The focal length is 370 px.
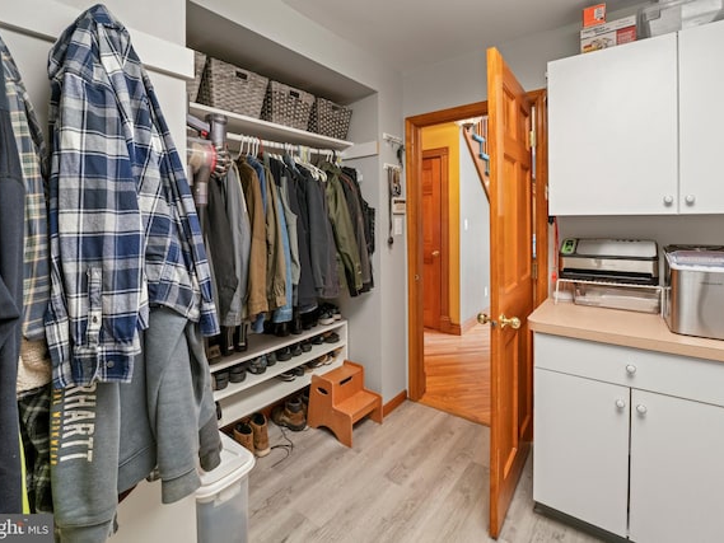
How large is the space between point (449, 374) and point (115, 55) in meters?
3.08

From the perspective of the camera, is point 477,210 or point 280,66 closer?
point 280,66

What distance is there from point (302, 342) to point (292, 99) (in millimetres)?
1474

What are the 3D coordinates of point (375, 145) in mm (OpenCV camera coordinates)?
(94, -809, 2395)

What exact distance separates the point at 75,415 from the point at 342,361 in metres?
1.99

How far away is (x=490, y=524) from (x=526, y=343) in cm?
92

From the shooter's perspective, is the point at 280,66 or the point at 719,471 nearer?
the point at 719,471

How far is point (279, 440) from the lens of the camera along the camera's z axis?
2.30 m

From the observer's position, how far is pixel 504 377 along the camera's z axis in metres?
1.53

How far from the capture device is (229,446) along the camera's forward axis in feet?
4.57

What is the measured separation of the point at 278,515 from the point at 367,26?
2.47 metres

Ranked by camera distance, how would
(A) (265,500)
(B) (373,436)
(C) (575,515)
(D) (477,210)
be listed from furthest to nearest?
(D) (477,210), (B) (373,436), (A) (265,500), (C) (575,515)

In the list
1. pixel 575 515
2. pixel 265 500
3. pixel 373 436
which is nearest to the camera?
pixel 575 515

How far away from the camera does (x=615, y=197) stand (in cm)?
159

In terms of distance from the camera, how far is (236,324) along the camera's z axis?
5.34 feet

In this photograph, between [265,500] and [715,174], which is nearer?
[715,174]

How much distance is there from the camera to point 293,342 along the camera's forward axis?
2246mm

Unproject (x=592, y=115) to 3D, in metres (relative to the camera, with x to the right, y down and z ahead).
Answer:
(1.02, -0.69, 1.62)

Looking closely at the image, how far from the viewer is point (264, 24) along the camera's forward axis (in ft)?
5.60

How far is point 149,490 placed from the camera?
103 centimetres

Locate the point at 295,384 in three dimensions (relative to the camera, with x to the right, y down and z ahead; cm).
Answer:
(-41, 72, 237)

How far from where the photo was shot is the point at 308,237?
2.03m

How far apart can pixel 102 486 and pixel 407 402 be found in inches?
88.4
